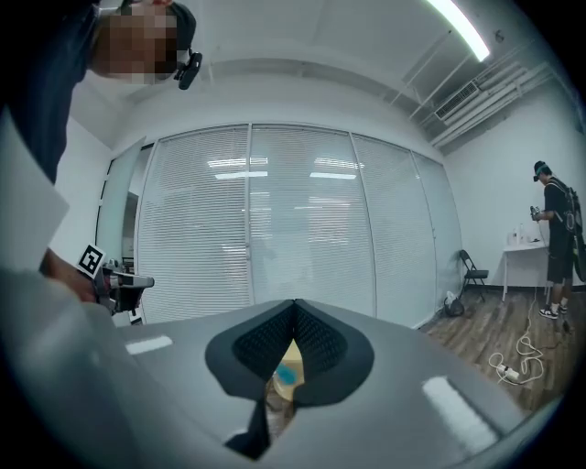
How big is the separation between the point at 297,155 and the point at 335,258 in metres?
1.05

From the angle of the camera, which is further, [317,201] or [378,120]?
[378,120]

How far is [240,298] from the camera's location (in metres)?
1.00

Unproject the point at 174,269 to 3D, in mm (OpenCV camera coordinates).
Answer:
(-1022, 309, 943)

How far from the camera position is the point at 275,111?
1266 mm

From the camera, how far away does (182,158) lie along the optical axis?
108.1cm

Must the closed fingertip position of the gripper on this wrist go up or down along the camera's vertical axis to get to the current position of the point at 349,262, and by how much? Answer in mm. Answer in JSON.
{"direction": "down", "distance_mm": 204}

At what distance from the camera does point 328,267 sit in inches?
44.78

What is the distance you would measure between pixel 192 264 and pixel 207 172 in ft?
2.72

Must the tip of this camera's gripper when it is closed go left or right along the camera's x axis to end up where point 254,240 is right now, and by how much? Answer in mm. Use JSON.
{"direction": "left", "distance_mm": 316}

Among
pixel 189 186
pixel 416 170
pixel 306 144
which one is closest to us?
pixel 189 186

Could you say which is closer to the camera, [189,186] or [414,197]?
[189,186]

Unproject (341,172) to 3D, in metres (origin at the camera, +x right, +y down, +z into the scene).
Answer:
(0.470, -0.613, 1.291)

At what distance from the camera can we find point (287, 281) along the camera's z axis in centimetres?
107.5

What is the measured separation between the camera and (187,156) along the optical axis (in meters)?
1.09

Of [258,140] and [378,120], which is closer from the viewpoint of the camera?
[258,140]

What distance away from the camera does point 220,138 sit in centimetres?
116.9

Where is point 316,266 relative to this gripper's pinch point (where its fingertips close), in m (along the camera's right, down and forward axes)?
(0.189, 0.218, 1.019)

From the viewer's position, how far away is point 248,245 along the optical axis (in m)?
1.06

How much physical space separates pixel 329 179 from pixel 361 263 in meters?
0.85

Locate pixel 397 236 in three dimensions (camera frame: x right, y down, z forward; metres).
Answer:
(1.106, 0.035, 1.281)

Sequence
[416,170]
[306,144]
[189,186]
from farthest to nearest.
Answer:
1. [416,170]
2. [306,144]
3. [189,186]

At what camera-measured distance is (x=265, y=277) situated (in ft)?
3.46

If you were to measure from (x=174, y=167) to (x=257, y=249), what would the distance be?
47.89 inches

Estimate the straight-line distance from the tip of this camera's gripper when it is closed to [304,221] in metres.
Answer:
1.07

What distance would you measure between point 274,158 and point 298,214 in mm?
595

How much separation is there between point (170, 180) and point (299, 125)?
57.09 inches
